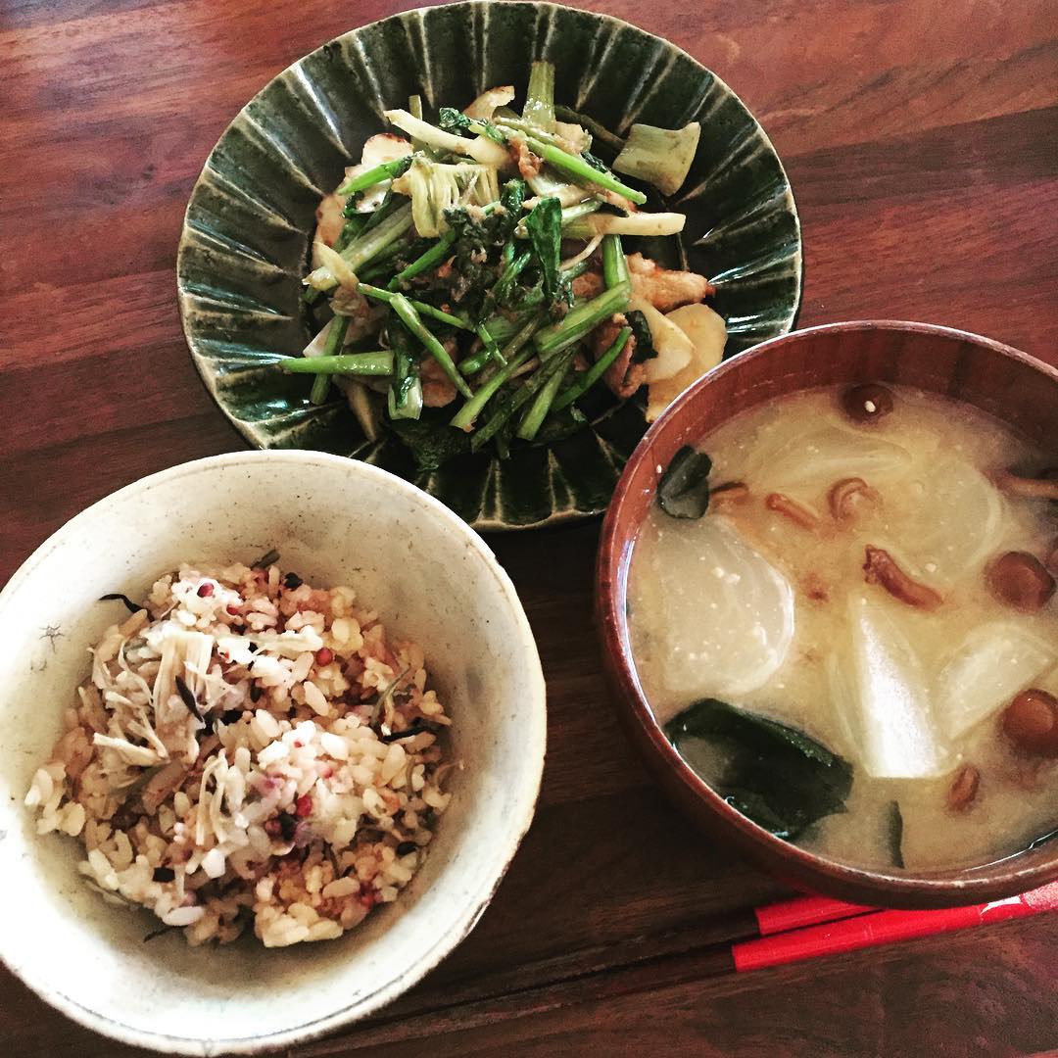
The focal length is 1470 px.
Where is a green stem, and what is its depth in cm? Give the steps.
Pixel: (582, 169)
Opposite edges: (526, 141), (645, 201)
Apparent size = sqrt((645 - 526)**2 + (201 - 141)**2) = 133 px
Actual size ~ 4.0 cm
Depth = focal length * actual size / apparent size = 1470 * 4.0 / 133 = 44.2 cm
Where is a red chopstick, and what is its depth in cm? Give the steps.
Pixel: (803, 913)
Opposite edges: (756, 920), (877, 908)
Apparent size = sqrt((877 - 756)**2 + (920 - 908)**2) = 122 px
Actual size ~ 3.1 cm
Depth = focal length * actual size / apparent size = 1470 * 3.1 / 122 = 37.4 cm
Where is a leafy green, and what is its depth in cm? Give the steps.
Pixel: (762, 766)
Opposite edges: (673, 719), (842, 808)
Apparent size = sqrt((842 - 673)**2 + (808 - 719)**2) = 191 px
Actual size ~ 4.6 cm
Depth = focal length * actual size / apparent size = 1470 * 4.6 / 191 = 35.4 cm
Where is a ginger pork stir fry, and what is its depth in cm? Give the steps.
Pixel: (501, 275)
Opposite edges: (281, 364), (682, 227)
Apparent size = sqrt((682 - 281)**2 + (364 - 227)**2) = 424 px
Actual size ~ 12.7 cm
Depth = focal length * actual size / apparent size = 1470 * 12.7 / 424 = 44.0 cm
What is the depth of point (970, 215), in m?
0.470
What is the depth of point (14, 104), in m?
0.495
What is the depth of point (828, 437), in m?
0.385
